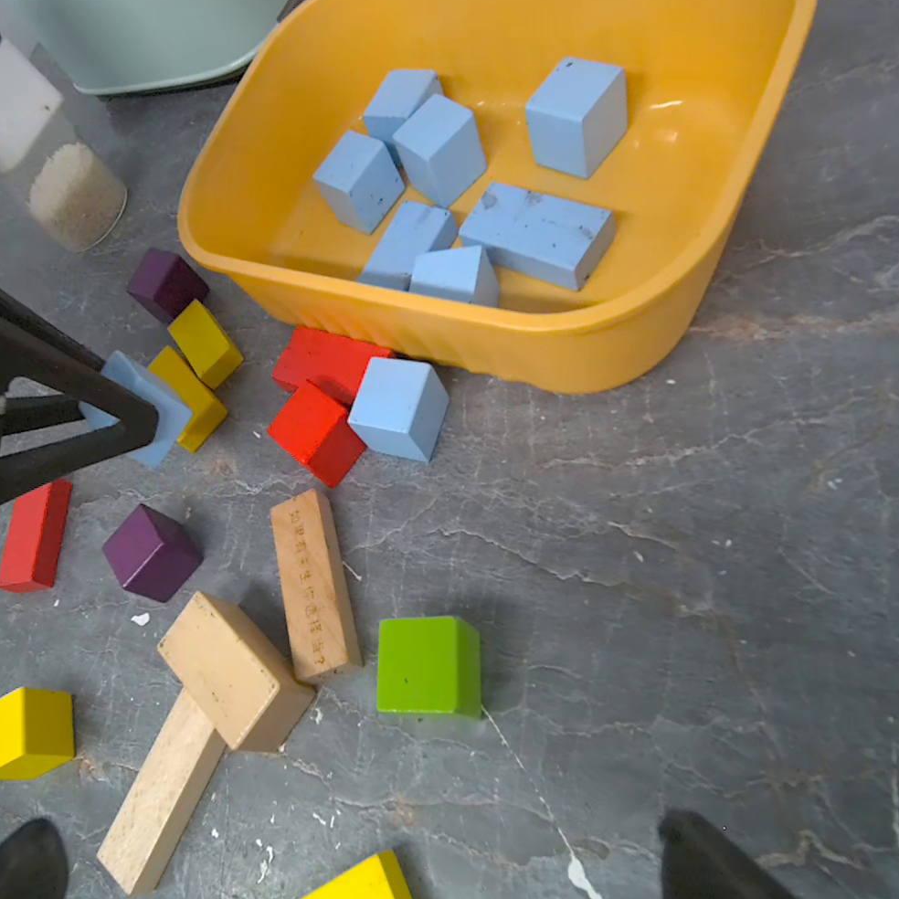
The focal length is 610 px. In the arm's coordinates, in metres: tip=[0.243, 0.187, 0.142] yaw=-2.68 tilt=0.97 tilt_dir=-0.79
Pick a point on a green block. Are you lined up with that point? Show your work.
Green block: at (430, 651)
Where the gripper would land if lowered straight down: (529, 824)
Error right in the picture ~ -0.022 m
Error up in the picture ~ 0.050 m
Picture right, in the arm's axes = (cos(yaw), sin(yaw)) = (cos(-2.68), sin(-2.68)) = (-0.895, -0.445)
Picture up, in the arm's axes = (-sin(yaw), cos(yaw)) = (0.445, -0.895)
Move = error right * picture right + error up * picture up = -0.022 * (-0.895, -0.445) + 0.050 * (0.445, -0.895) = (0.042, -0.035) m
Goal = tip + move = (0.243, 0.187) + (0.042, -0.035) = (0.285, 0.152) m
Distance to move = sqrt(0.042**2 + (-0.035)**2) = 0.055 m
Lined up (within 0.02 m)? 0.055 >= 0.02, so no
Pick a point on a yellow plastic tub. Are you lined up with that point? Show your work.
Yellow plastic tub: at (699, 20)
Where the gripper would land if lowered straight down: (529, 824)
Error right in the picture ~ 0.101 m
Error up in the picture ~ 0.260 m
Picture right, in the arm's axes = (cos(yaw), sin(yaw)) = (cos(-2.68), sin(-2.68)) = (-0.895, -0.445)
Picture up, in the arm's axes = (-sin(yaw), cos(yaw)) = (0.445, -0.895)
Move = error right * picture right + error up * picture up = 0.101 * (-0.895, -0.445) + 0.260 * (0.445, -0.895) = (0.025, -0.278) m
Goal = tip + move = (0.243, 0.187) + (0.025, -0.278) = (0.268, -0.091) m
Distance to move = sqrt(0.025**2 + (-0.278)**2) = 0.279 m
Lined up (within 0.02 m)? 0.279 >= 0.02, so no
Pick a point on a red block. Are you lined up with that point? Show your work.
Red block: at (309, 427)
Where the gripper would land if lowered straight down: (529, 824)
Error right in the picture ~ -0.074 m
Error up in the picture ~ 0.144 m
Picture right, in the arm's axes = (cos(yaw), sin(yaw)) = (cos(-2.68), sin(-2.68)) = (-0.895, -0.445)
Picture up, in the arm's axes = (-sin(yaw), cos(yaw)) = (0.445, -0.895)
Move = error right * picture right + error up * picture up = -0.074 * (-0.895, -0.445) + 0.144 * (0.445, -0.895) = (0.130, -0.096) m
Goal = tip + move = (0.243, 0.187) + (0.130, -0.096) = (0.373, 0.091) m
Distance to move = sqrt(0.130**2 + (-0.096)**2) = 0.162 m
Lined up (within 0.02 m)? 0.162 >= 0.02, so no
